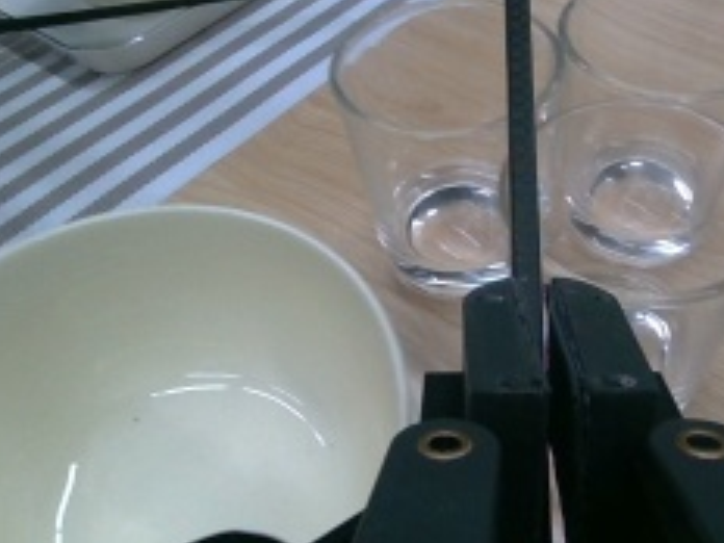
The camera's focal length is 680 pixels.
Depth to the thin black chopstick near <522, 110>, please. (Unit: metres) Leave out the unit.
0.125
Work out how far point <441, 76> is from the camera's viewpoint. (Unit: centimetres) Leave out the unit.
25.8
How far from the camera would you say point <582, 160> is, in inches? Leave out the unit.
8.4
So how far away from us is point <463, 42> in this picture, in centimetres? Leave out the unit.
24.8
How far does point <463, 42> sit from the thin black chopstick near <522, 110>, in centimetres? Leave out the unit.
13.4
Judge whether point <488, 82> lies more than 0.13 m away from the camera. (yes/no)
Yes
